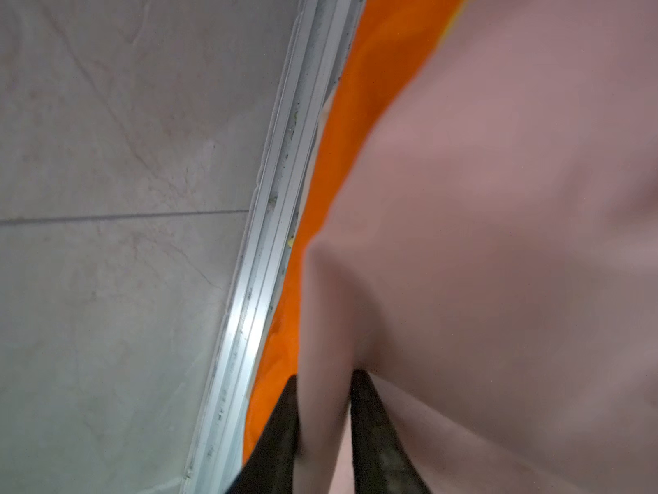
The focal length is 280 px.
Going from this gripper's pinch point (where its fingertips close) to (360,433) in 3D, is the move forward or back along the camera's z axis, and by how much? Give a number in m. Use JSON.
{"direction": "back", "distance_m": 0.019}

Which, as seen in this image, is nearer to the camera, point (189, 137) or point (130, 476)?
point (189, 137)

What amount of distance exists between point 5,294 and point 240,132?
0.483ft

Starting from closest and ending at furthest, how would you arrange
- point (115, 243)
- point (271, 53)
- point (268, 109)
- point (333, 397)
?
point (333, 397) → point (115, 243) → point (271, 53) → point (268, 109)

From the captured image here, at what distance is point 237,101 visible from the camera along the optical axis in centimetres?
18.6

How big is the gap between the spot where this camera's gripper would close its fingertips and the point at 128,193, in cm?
13.3

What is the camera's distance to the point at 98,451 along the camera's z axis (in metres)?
0.19

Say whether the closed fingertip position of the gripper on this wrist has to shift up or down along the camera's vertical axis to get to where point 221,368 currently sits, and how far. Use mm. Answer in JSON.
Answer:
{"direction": "down", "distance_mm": 67}

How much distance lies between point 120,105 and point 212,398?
0.27m

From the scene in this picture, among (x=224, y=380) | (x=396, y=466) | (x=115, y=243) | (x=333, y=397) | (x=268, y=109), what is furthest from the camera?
(x=224, y=380)

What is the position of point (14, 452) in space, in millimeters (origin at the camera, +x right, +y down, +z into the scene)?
(-154, 94, 138)

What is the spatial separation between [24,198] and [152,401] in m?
0.18

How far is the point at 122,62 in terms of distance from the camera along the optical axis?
0.384ft

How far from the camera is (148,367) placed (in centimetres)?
20.3

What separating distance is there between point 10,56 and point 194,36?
0.259 ft

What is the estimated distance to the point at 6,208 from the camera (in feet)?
0.33

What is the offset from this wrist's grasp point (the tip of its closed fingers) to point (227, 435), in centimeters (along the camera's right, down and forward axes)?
(-10.6, 13.7, 20.1)

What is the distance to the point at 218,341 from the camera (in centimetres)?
28.0

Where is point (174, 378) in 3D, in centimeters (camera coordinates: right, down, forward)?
(-13.1, 10.3, 23.7)

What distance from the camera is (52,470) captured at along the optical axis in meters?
0.16

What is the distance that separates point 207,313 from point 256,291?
0.149 feet

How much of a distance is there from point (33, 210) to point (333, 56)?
20.5 cm

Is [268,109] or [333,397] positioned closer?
[333,397]

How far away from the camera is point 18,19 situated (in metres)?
0.09

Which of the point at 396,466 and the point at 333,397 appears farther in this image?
the point at 333,397

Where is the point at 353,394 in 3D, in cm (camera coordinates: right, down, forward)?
(0.8, 4.2, 8.7)

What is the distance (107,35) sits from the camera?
109 millimetres
